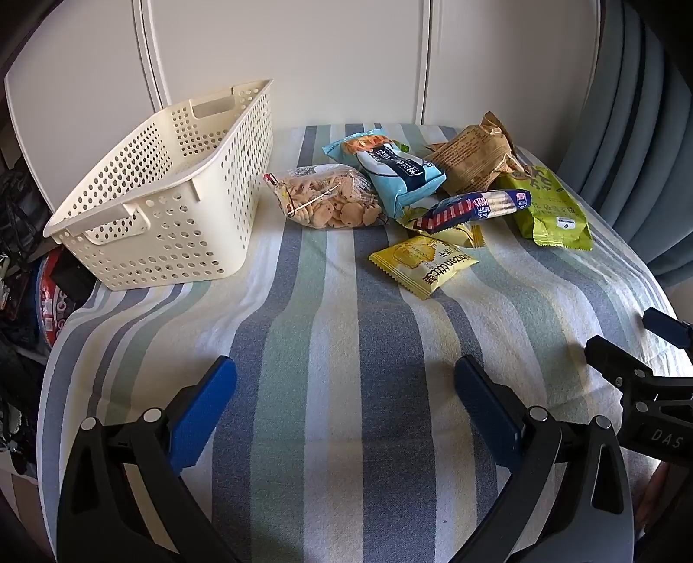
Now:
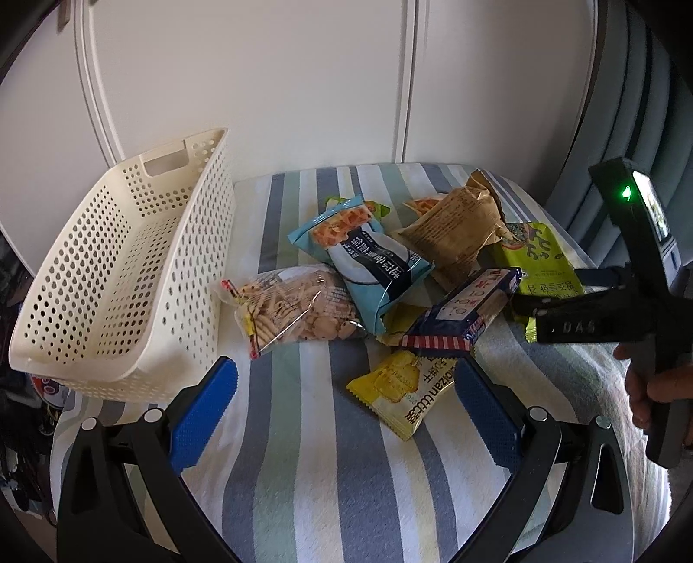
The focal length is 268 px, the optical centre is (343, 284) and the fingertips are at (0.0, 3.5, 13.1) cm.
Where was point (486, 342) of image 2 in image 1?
[495, 245]
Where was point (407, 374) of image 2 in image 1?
[424, 249]
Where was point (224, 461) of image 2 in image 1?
[243, 310]
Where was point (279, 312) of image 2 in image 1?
[312, 192]
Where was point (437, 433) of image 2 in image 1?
[454, 295]
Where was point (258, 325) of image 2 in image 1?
[294, 200]
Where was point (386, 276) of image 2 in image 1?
[405, 172]
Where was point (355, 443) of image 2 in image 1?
[375, 299]
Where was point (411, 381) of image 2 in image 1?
[427, 254]
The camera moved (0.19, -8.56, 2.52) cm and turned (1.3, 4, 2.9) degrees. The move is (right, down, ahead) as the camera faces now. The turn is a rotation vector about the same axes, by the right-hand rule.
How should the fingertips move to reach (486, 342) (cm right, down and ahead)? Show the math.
Same point in image 1: (495, 245)
Lens distortion: too large to triangulate
Depth by eye ~ 20.2 cm
Right of the camera ~ 12.2 cm
Down from the camera ~ 4.9 cm
From the fingertips = (right, down, depth) - fingertips = (12.2, 4.9, 20.2) - (0.0, 3.5, 13.1) = (12.2, 1.4, 7.1) cm
Between the fingers? no
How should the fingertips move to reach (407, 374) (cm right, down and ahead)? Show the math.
Same point in image 1: (424, 249)
Lens distortion: small
Without the rotation = (424, 249) rotated by (-1.3, -4, -2.9) degrees = (402, 252)
Shift in y = 252 - 374 = -122 px
Pixels from centre = 252 - 284 = -32 px
Depth = (focal length * move down - pixels from centre * move ahead) / shift = (268 * (-8.56) - (-32) * 2.52) / (-122) = (-2294.08 - (-80.64)) / (-122) = -2213.44 / (-122) = 18.1 cm
Right of the camera ~ 4.6 cm
Down from the camera ~ 6.5 cm
From the fingertips = (right, down, depth) - fingertips = (4.6, 6.5, 18.1) - (0.0, 3.5, 13.1) = (4.6, 3.0, 5.0) cm
Between the fingers? no
